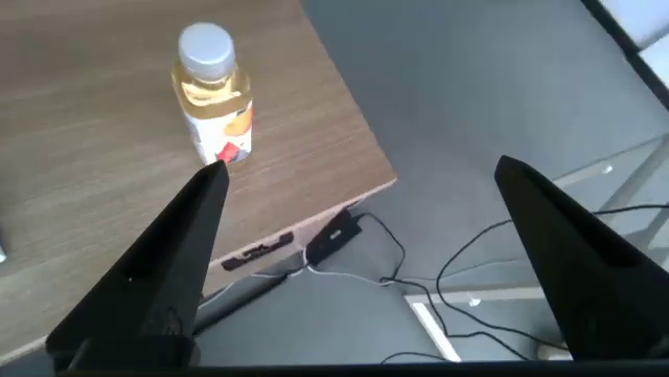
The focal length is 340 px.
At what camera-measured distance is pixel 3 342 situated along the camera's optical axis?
0.31 meters

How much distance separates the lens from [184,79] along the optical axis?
0.27 m

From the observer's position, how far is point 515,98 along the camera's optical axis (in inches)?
68.34

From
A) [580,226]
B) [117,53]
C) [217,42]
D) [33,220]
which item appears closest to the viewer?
[580,226]

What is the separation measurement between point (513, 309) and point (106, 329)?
5.287 feet

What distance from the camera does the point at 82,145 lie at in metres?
0.38

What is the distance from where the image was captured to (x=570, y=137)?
177.6 cm

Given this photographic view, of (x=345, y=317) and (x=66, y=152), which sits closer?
(x=66, y=152)

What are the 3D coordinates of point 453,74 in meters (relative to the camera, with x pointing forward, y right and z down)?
(1.654, 0.583, -0.550)

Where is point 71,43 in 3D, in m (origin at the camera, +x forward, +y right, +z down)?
(0.415, -0.324, -0.178)

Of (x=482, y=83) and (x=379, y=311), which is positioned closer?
(x=379, y=311)

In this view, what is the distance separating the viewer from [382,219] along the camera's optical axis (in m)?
1.33

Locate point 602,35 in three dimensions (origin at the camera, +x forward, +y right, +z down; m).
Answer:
(2.111, 1.688, -0.957)

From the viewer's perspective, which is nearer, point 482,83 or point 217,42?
point 217,42

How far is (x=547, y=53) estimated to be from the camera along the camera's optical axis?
6.258 feet

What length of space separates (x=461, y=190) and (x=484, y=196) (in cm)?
12.1

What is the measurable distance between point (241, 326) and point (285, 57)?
886mm

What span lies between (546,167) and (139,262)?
6.366 feet

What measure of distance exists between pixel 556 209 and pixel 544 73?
7.120 feet

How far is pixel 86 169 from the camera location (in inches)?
14.72

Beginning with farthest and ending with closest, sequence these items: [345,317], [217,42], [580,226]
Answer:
1. [345,317]
2. [217,42]
3. [580,226]

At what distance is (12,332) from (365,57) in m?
1.48

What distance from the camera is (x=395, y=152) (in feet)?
4.71
